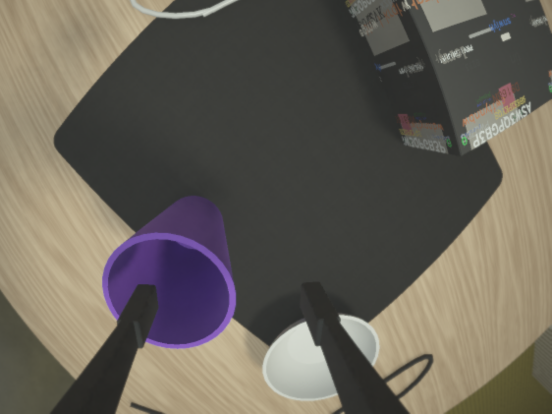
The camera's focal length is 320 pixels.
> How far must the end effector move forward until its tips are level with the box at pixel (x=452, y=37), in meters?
0.031
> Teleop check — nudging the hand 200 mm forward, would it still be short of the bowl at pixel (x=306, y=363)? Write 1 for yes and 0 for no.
0
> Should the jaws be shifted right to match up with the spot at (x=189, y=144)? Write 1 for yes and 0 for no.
0
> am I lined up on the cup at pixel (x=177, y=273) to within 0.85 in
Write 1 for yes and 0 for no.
0
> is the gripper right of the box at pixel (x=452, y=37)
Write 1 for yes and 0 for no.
0
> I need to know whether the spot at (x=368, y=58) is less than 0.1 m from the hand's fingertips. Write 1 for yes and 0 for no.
0
